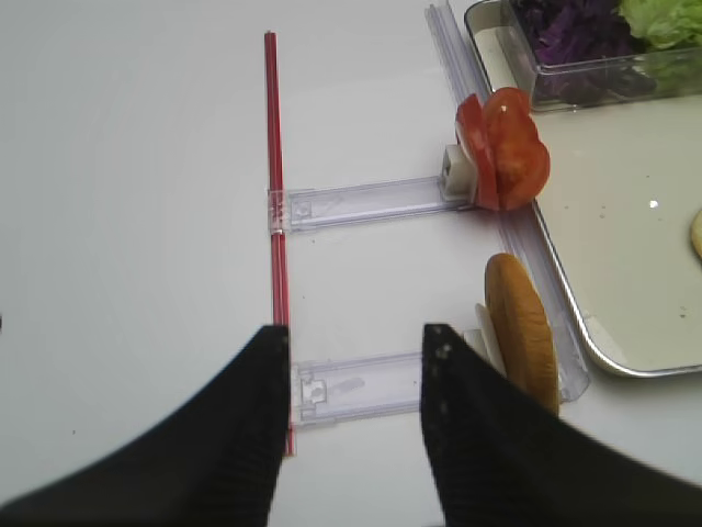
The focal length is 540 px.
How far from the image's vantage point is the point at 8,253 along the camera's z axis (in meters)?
0.41

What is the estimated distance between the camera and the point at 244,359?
0.10 m

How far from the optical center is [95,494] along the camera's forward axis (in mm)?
58

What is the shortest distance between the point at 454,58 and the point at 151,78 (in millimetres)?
282

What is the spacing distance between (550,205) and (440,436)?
332mm

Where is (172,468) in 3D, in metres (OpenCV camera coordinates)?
(-0.021, 0.027, 0.065)

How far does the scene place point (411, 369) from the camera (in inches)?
13.34

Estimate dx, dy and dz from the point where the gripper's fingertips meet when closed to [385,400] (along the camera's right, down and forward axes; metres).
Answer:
(0.019, 0.071, 0.208)

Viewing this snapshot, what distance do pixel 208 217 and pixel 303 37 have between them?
222mm

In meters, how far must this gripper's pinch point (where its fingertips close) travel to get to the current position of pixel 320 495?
0.22

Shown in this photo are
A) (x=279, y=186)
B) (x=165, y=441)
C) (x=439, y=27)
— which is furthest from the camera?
(x=439, y=27)

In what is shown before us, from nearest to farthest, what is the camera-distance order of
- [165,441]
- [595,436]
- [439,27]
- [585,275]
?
[165,441]
[595,436]
[585,275]
[439,27]

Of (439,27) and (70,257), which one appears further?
(439,27)

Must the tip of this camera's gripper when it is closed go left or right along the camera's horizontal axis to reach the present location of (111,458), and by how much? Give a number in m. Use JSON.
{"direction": "left", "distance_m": 0.031}

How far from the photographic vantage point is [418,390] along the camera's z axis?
332 mm

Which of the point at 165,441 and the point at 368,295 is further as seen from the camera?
the point at 368,295

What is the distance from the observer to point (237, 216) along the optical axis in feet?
1.35

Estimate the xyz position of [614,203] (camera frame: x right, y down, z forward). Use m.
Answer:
(0.192, -0.025, 0.397)

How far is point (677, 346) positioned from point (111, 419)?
35.2 centimetres

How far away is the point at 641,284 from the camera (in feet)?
1.18

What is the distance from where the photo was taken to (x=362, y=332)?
355 mm

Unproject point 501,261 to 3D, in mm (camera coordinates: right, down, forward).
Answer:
(78, 12, 282)

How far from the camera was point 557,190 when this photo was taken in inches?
16.03

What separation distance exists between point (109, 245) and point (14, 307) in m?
0.07

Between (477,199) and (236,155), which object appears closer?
(477,199)

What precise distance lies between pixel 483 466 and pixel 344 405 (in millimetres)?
267

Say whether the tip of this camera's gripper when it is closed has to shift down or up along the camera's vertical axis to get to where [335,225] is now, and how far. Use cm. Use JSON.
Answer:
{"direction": "up", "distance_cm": 3.8}
